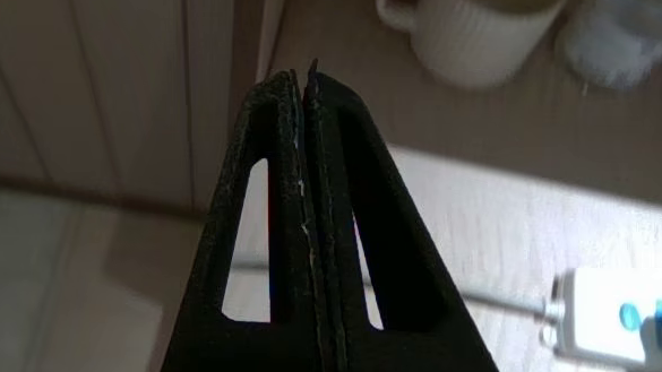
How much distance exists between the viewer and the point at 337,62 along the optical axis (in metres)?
0.578

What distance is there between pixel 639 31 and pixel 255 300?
315 mm

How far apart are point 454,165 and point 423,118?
0.044m

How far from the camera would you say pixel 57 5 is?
29.47 inches

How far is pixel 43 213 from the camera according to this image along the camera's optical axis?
1295 mm

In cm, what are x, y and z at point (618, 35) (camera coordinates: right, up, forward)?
(19.6, 10.5, 53.2)

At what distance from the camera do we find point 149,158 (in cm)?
108.8

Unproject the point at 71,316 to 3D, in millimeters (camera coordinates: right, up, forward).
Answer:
(-440, -220, 1221)

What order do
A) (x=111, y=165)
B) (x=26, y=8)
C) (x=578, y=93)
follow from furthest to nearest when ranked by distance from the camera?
1. (x=111, y=165)
2. (x=26, y=8)
3. (x=578, y=93)

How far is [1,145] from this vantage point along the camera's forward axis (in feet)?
3.681

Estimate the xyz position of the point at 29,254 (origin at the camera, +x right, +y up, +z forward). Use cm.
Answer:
(-53.2, -12.3, 125.7)

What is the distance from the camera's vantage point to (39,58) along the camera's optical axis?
2.837 ft

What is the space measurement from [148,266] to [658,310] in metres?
0.936

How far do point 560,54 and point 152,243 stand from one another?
0.886 metres

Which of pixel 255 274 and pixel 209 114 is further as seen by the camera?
pixel 209 114

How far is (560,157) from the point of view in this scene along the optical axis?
572mm

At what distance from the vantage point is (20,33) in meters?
0.813

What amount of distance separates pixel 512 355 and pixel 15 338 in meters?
0.950

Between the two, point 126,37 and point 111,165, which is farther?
point 111,165

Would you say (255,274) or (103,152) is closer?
(255,274)

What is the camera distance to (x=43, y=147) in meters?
1.109

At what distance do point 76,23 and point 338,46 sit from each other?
1.150 feet

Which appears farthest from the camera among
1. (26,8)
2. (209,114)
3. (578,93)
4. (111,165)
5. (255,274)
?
(111,165)
